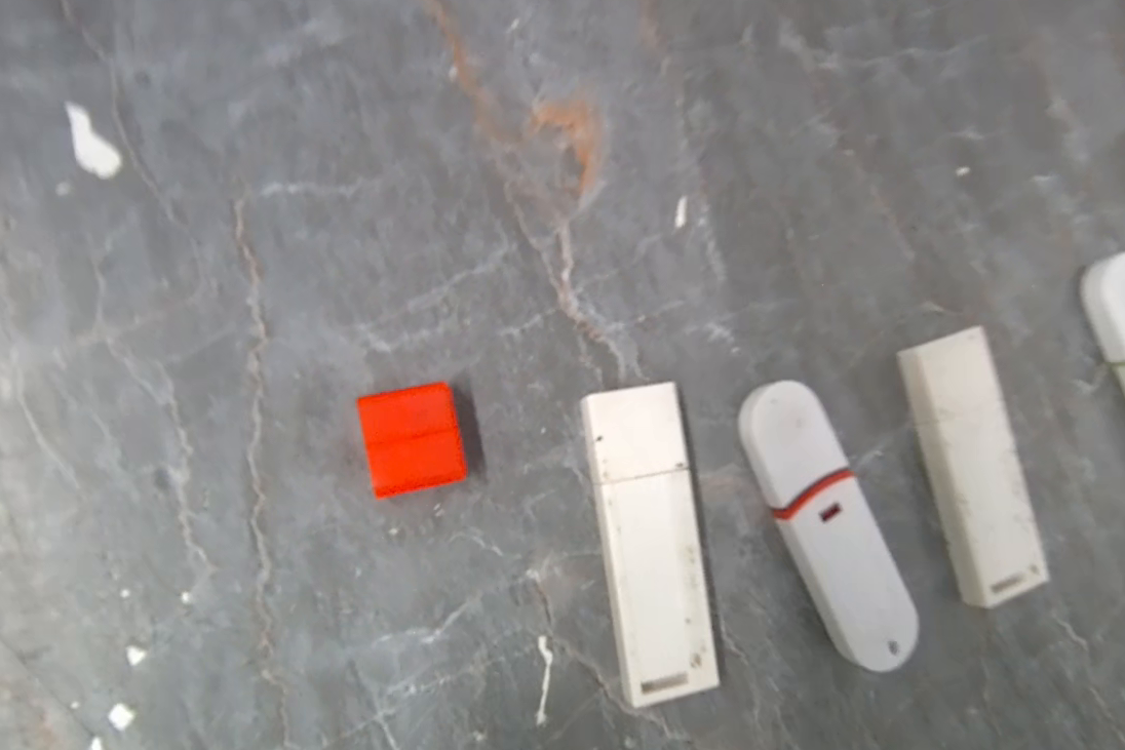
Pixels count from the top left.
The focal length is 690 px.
Would you mind estimating how wide the white rectangular usb drive near (637, 455) is?
0.019m

From the camera, how far is the white rectangular usb drive near (637, 455)?
0.131m

